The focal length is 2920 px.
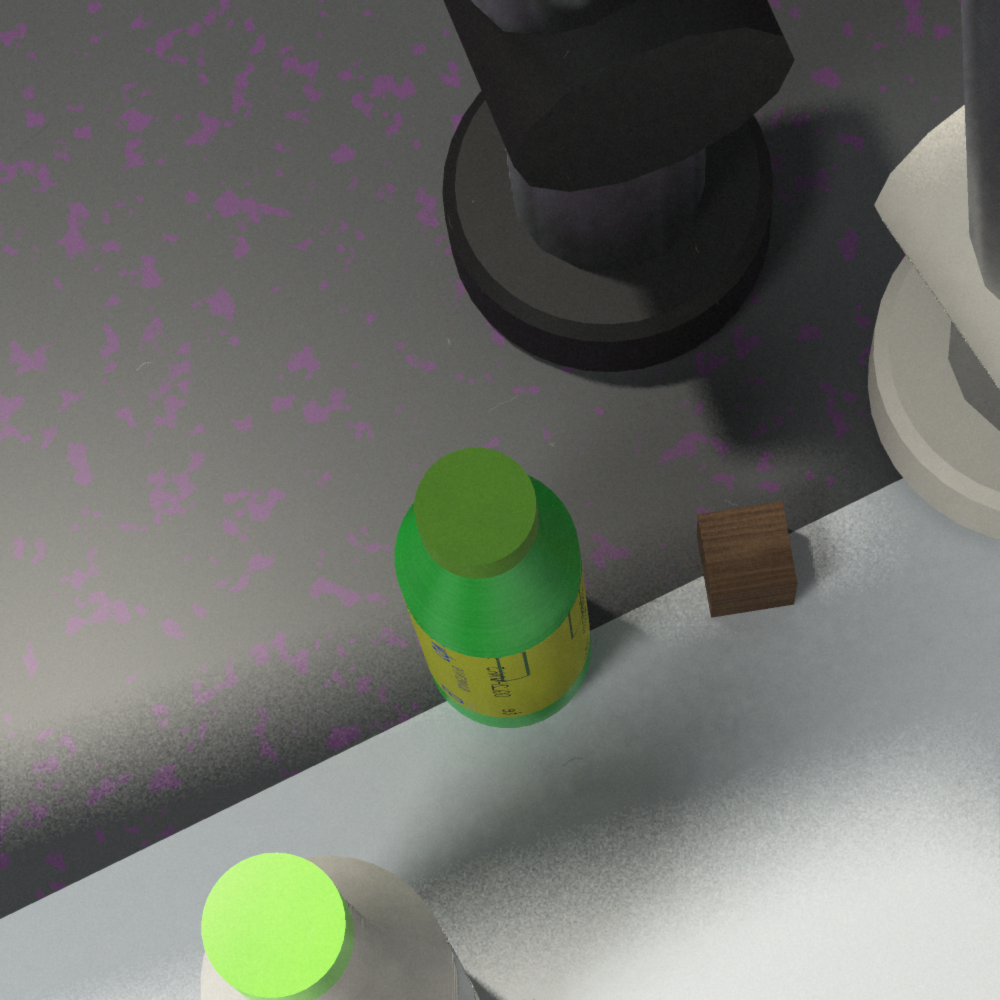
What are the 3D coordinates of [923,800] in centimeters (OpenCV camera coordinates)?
(12.1, 8.6, 83.4)

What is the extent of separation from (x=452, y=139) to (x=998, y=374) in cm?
19.7

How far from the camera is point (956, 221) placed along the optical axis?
746 mm

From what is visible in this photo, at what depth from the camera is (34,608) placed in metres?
0.867

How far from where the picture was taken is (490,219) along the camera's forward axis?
856 millimetres

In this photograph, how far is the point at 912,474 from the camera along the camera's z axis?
0.846m

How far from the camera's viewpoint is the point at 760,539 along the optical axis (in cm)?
83.4

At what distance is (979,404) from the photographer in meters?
0.824

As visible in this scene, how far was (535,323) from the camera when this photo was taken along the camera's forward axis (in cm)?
84.9

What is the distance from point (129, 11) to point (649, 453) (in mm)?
220

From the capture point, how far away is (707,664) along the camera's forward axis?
84.9 cm

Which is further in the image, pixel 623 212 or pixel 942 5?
pixel 942 5

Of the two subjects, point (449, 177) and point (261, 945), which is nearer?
point (261, 945)

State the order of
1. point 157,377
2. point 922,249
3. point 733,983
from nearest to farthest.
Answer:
point 922,249, point 733,983, point 157,377

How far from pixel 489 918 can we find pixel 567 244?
0.636 feet

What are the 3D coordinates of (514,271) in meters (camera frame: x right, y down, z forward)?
(0.004, -0.067, 0.851)

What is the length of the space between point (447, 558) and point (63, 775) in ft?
0.638
